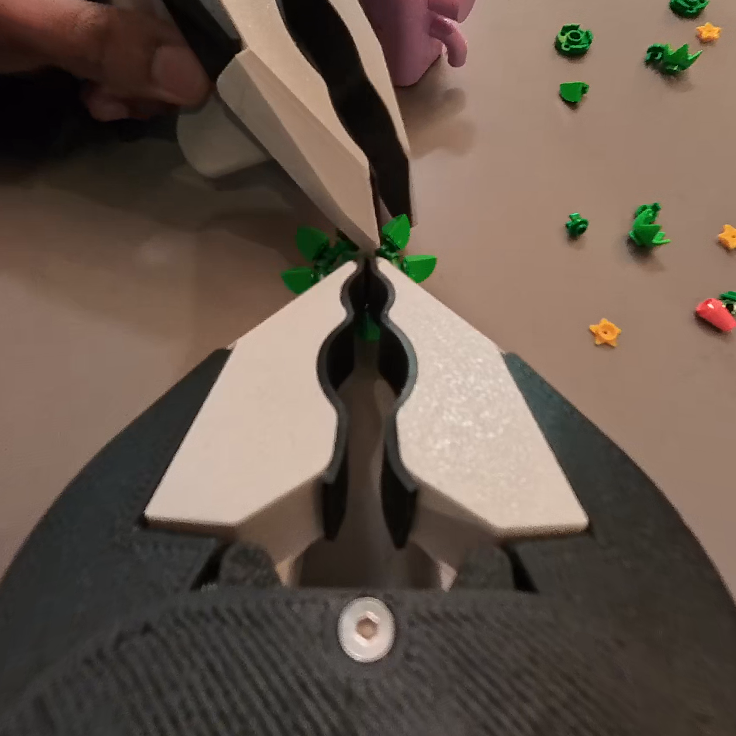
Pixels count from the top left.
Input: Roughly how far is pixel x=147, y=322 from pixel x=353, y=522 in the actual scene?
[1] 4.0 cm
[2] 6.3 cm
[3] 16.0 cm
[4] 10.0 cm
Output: 4
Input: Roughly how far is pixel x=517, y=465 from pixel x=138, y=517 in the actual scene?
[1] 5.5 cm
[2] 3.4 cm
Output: 1
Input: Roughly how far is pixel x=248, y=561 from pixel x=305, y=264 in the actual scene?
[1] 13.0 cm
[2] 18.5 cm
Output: 1
